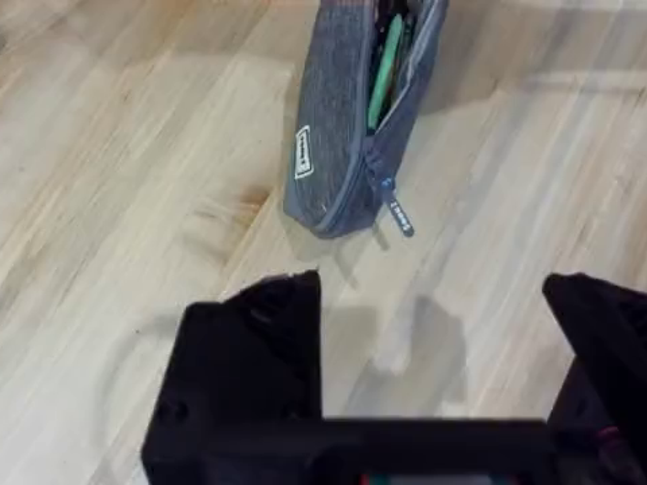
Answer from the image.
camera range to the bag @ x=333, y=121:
0.34 metres.
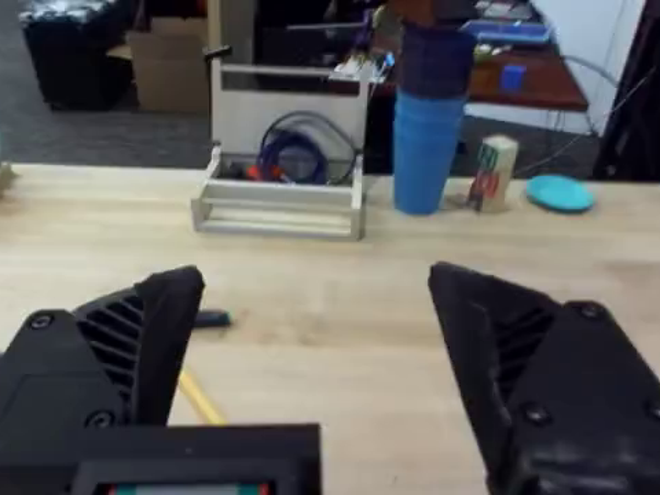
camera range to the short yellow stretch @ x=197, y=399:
0.37 metres.
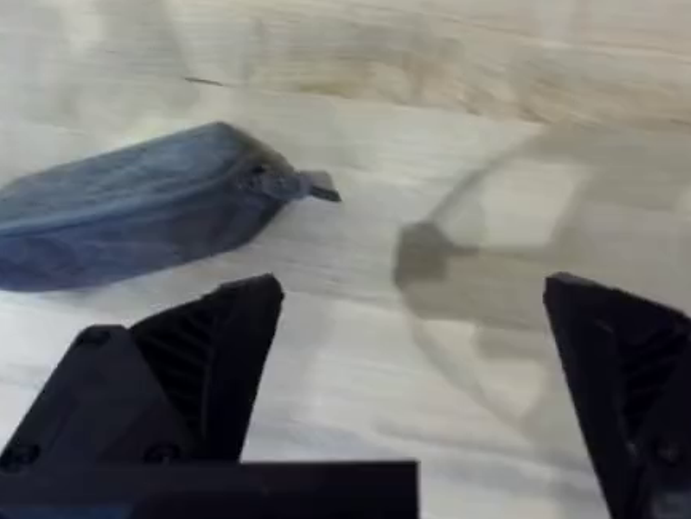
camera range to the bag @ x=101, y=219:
0.34 metres.
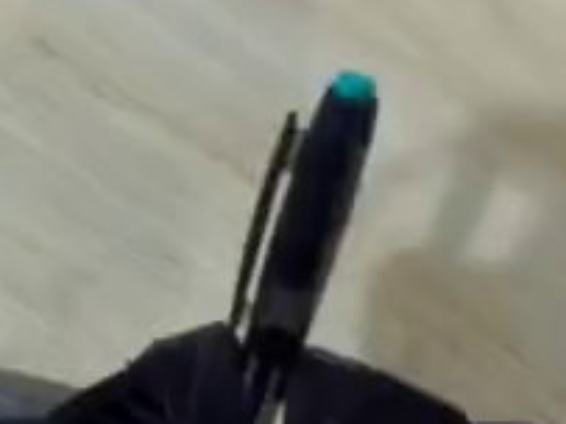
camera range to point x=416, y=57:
0.43 metres.
